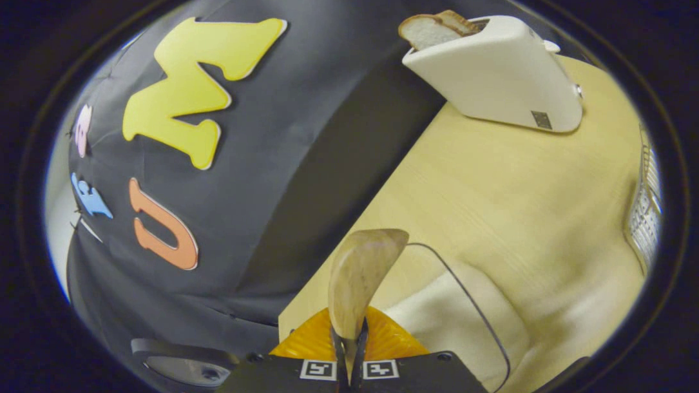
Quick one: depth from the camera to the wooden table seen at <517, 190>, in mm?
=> 204
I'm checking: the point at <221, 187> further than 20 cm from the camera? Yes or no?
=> Yes
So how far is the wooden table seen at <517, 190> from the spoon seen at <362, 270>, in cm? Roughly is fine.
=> 24
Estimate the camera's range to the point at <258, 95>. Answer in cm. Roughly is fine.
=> 29
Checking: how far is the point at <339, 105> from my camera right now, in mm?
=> 332
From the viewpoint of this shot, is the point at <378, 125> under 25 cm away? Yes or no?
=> No
